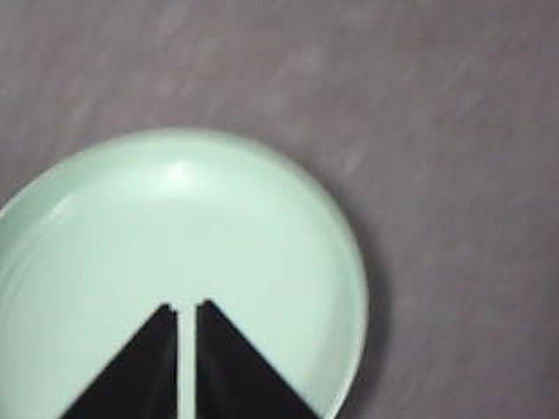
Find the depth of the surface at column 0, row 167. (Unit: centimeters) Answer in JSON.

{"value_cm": 46.4}

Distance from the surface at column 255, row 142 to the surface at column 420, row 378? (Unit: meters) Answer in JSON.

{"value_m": 0.157}

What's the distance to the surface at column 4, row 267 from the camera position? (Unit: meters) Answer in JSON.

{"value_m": 0.411}

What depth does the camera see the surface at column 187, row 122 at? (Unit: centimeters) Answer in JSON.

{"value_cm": 46.8}

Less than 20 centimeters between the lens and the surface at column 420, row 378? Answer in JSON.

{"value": false}

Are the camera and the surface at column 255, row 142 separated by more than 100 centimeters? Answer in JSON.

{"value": false}

